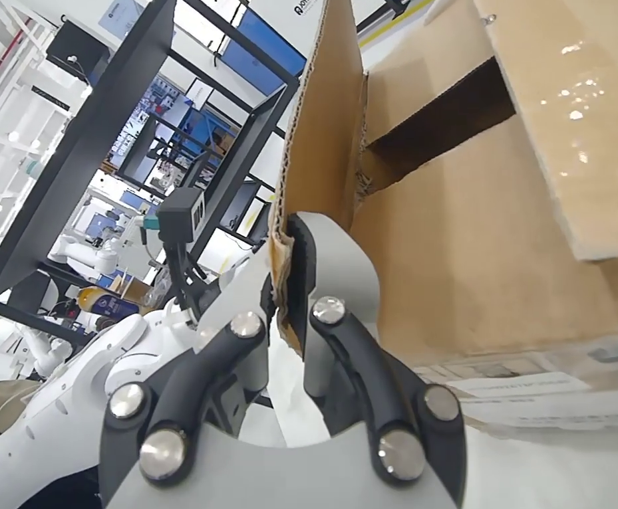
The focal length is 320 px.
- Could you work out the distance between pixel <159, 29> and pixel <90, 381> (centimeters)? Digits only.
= 74.4
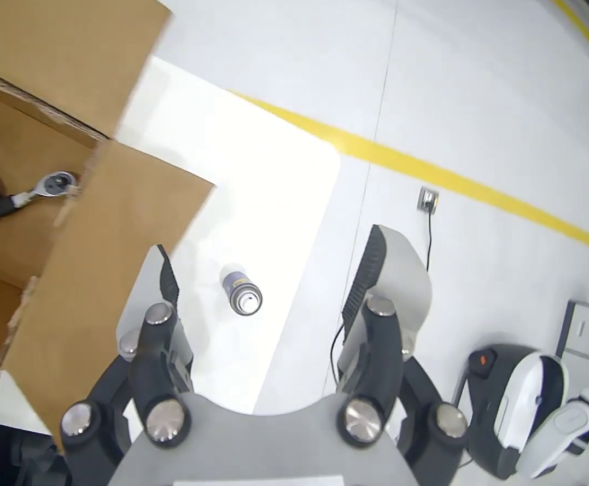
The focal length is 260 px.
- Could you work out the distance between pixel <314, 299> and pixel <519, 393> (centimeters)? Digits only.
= 115.5
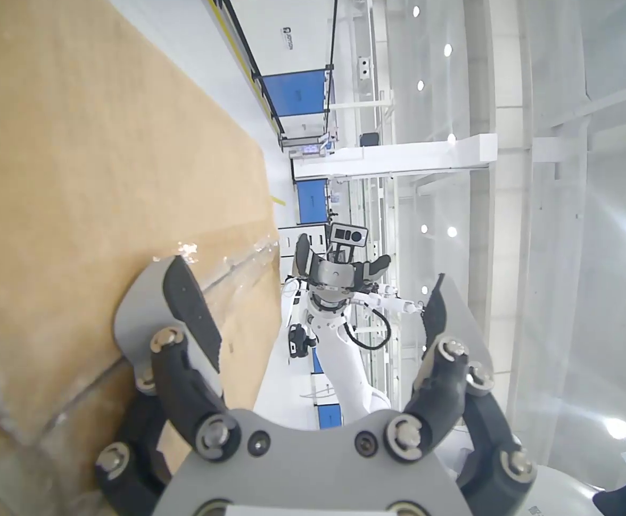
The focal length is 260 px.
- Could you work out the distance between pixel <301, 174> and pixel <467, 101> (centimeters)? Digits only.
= 444.0
